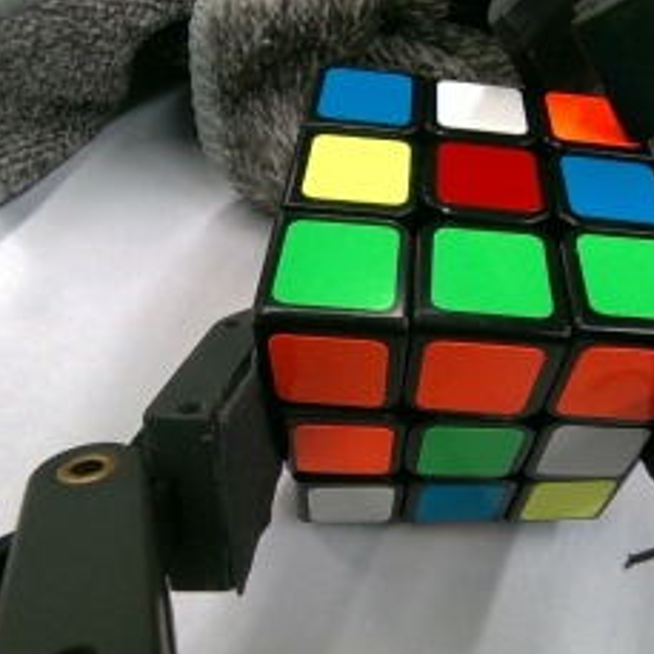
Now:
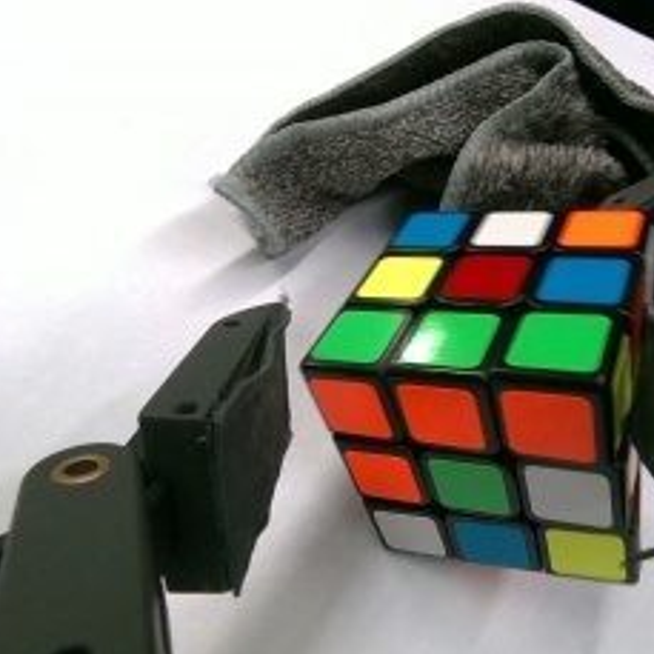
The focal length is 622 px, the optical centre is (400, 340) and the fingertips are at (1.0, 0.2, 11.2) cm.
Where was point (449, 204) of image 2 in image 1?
[203, 82]
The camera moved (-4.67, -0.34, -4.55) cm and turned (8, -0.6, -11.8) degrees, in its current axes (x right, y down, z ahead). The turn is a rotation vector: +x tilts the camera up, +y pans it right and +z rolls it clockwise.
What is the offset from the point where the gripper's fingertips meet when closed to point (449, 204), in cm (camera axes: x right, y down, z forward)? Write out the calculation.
Match in image 1: (203, 82)
Lens distortion: small
Corrected for the turn = (203, 82) rotated by (-8, 0.6, 11.8) degrees = (265, 147)
Parallax in x = 265 - 449 = -184 px
Pixels from centre = 265 - 400 = -135 px
Depth = (focal length · move right - pixels from centre · move ahead) / parallax = (622 · (-4.67) - (-135) · (-4.55)) / (-184) = (-2904.74 - 614.25) / (-184) = -3518.99 / (-184) = 19.1 cm
Right of the camera = (x - centre x) · depth / focal length = (449 - 400) · 19.1 / 622 = 1.5 cm
Down from the camera = (y - centre y) · depth / focal length = (204 - 340) · 19.1 / 622 = -4.2 cm
Offset = (right, down, depth) - fingertips = (1.5, -4.2, 19.1) - (1.0, 0.2, 11.2) = (0.5, -4.4, 7.9) cm
Between the fingers? no
